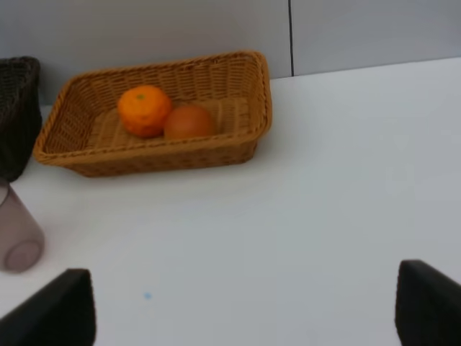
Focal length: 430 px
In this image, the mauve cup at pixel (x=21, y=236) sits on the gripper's left.
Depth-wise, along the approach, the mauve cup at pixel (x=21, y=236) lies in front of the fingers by 30.5 cm.
